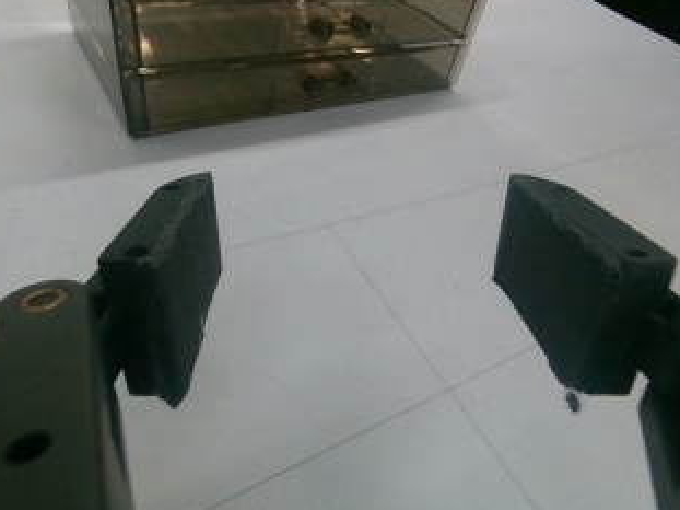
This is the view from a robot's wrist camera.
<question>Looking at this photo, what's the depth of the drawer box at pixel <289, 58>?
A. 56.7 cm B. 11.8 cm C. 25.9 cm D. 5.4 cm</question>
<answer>C. 25.9 cm</answer>
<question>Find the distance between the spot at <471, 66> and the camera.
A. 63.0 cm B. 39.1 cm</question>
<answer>B. 39.1 cm</answer>
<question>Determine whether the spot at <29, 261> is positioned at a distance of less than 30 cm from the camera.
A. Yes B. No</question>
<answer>A. Yes</answer>
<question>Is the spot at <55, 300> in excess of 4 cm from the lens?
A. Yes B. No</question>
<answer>A. Yes</answer>
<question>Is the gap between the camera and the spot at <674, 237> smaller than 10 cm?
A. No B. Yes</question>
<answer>A. No</answer>
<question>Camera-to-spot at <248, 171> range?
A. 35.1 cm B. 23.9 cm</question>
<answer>B. 23.9 cm</answer>
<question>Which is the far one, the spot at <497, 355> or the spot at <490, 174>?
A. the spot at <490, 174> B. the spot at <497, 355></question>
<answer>A. the spot at <490, 174></answer>
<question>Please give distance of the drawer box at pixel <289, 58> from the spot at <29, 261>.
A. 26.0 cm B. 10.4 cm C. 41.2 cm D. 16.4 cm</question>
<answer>D. 16.4 cm</answer>
